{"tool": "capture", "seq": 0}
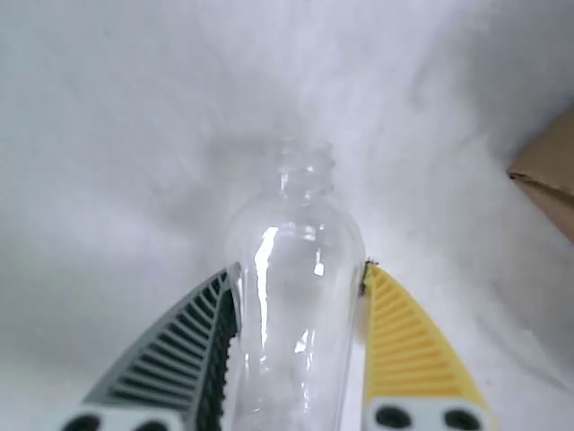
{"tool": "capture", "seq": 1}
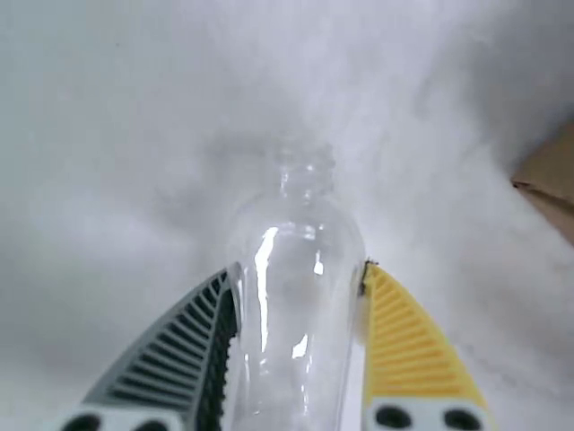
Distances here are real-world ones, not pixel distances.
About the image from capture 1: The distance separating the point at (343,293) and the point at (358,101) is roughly 5.7 cm.
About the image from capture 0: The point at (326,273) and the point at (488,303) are 6.8 cm apart.
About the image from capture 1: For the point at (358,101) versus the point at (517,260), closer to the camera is the point at (358,101).
